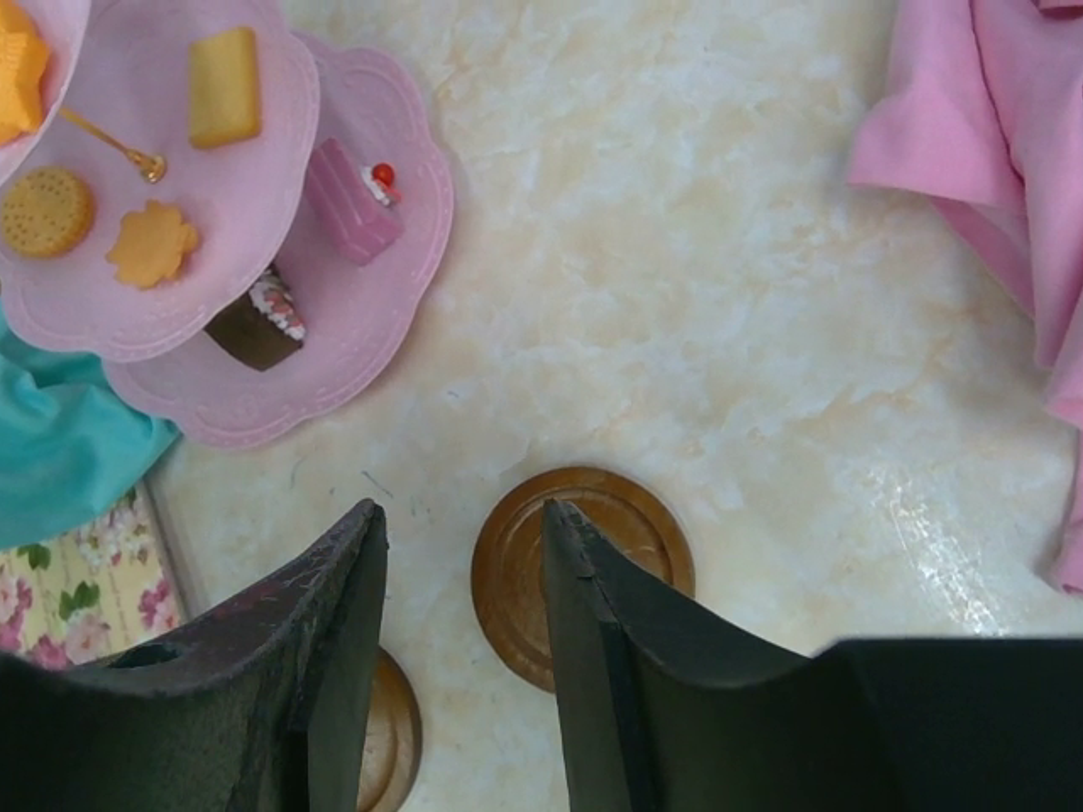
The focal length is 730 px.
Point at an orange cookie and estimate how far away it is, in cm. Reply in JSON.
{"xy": [159, 237], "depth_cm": 33.8}
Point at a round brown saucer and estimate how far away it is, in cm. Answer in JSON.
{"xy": [637, 523], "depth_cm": 34.6}
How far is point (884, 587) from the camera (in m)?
0.316
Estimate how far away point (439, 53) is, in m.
0.440
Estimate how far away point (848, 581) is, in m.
0.321
